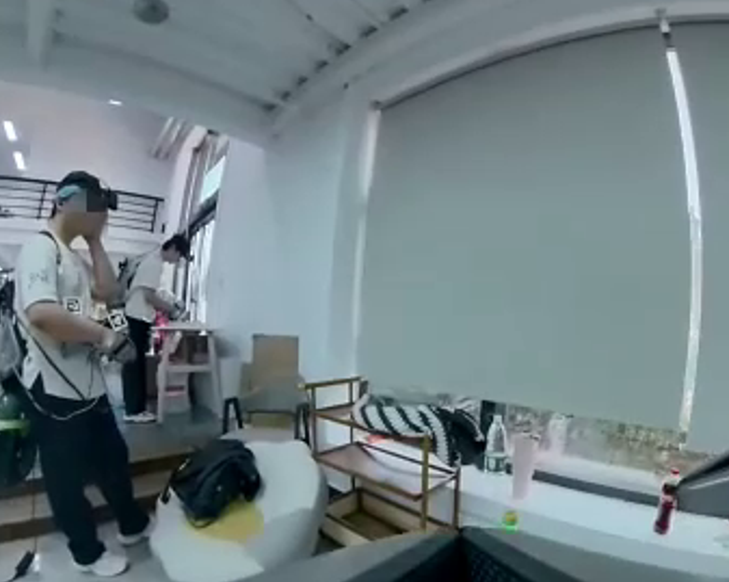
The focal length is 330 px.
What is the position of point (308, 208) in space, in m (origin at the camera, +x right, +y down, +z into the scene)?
(-0.387, -0.559, 2.351)

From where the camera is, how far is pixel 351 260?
6.959 feet

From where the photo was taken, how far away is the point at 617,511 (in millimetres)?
789

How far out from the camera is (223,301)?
133.79 inches

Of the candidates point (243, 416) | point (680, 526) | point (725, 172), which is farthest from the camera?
point (243, 416)

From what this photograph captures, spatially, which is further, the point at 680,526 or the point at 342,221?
the point at 342,221

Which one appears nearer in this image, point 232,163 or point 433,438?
point 433,438

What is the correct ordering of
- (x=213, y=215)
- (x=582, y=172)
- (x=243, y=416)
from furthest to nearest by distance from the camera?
1. (x=213, y=215)
2. (x=243, y=416)
3. (x=582, y=172)

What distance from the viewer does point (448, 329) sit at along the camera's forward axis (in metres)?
1.574

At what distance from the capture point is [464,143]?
1.697 metres

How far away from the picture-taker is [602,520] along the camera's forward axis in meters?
0.762

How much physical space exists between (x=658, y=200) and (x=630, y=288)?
0.379 metres

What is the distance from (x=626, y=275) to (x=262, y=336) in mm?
2390

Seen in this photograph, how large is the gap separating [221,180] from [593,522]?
4.574m

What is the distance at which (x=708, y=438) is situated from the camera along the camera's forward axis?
63.7 cm

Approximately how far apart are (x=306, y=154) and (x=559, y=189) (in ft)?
6.084

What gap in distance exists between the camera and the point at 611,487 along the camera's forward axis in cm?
92.2

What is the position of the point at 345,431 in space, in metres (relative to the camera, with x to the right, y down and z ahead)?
(-0.146, 0.822, 1.864)

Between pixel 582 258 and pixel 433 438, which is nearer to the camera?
pixel 433 438

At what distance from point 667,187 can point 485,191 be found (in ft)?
2.695

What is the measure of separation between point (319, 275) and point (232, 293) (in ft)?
4.825

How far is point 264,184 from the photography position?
117.73 inches

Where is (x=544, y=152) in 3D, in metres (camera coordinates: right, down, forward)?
(0.766, -0.677, 1.344)
